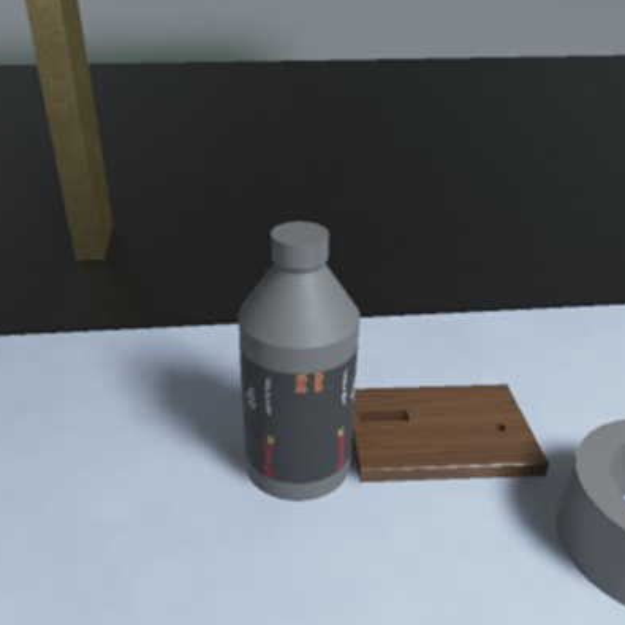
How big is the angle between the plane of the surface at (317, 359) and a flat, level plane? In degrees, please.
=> 90°
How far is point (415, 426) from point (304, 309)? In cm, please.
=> 14.9 cm
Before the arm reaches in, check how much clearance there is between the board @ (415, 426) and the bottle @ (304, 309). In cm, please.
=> 0.4 cm
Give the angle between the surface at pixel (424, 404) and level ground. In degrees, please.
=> 0°
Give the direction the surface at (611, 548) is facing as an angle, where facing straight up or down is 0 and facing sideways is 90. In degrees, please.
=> 90°
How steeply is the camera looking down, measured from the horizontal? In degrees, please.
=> 30°
